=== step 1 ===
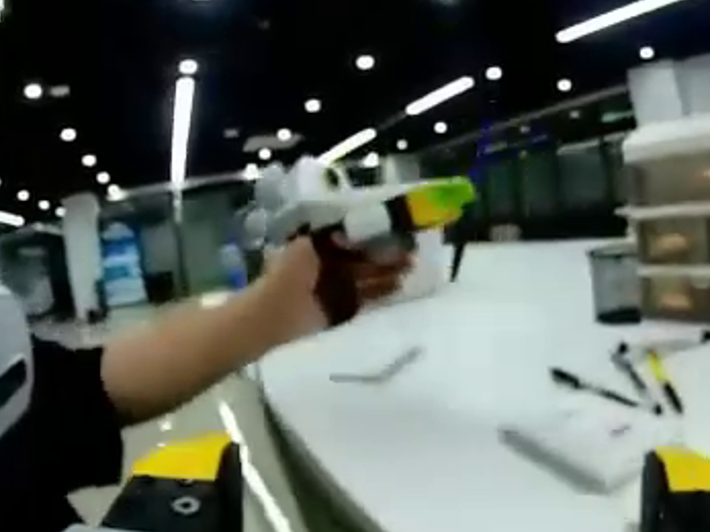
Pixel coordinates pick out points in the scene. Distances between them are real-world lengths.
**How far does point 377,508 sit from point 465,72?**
5.399 meters

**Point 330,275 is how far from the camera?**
Its depth is about 0.369 meters.

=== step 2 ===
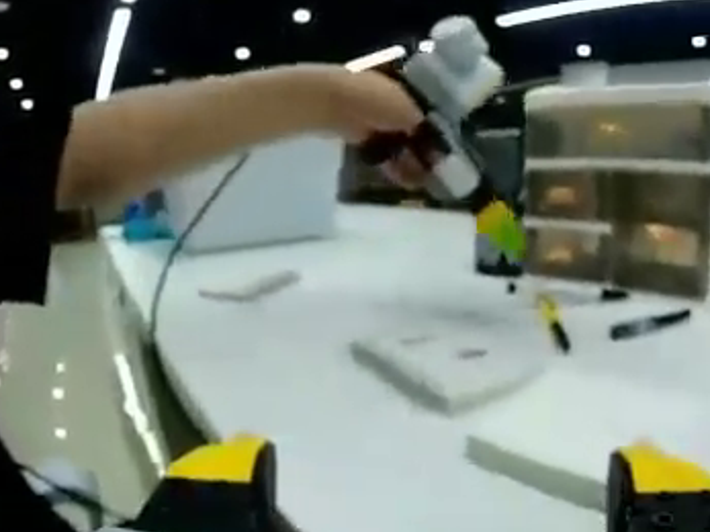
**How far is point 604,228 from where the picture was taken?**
0.400 meters from the camera.

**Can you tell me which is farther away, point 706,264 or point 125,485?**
Point 125,485, I'd say.

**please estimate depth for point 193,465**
That's 0.098 meters.

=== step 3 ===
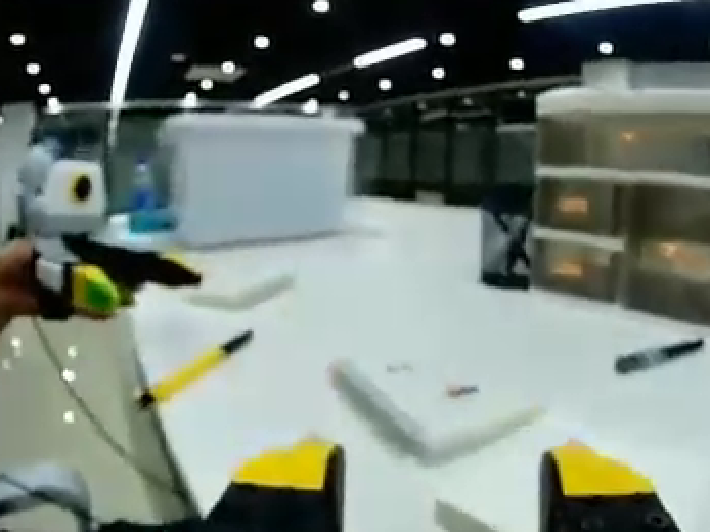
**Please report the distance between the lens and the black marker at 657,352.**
It's 0.267 meters away.

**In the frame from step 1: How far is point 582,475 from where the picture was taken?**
Depth: 0.214 meters.

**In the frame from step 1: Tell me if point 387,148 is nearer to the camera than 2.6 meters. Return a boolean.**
False

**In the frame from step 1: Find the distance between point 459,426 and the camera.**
Its depth is about 0.336 meters.

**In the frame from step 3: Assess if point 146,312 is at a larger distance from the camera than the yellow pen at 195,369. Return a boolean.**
True

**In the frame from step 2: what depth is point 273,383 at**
It's about 0.272 meters away.

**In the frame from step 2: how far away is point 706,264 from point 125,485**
They're about 1.751 meters apart.

